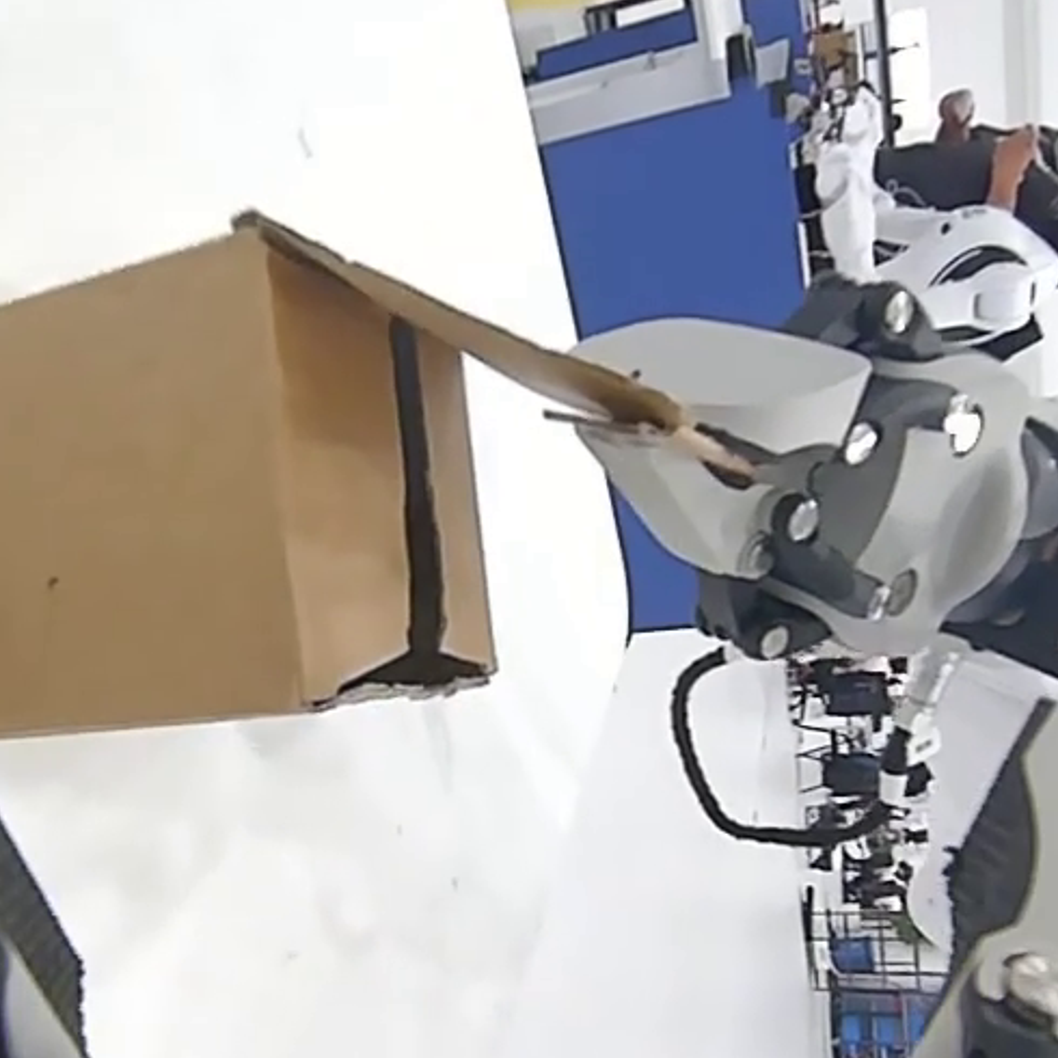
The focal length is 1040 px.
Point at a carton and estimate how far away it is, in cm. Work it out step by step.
Pixel: (163, 523)
Edge pixels: (287, 230), (334, 707)
Span in pixels = √((334 - 287)² + (707 - 230)²) = 479 px
True span ≈ 8.0 cm
Distance from the camera = focal length · true span / span in pixels = 1040 · 8.0 / 479 = 17.4 cm
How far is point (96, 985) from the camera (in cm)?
22.9
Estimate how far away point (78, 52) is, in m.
0.242
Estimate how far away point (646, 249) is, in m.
1.090
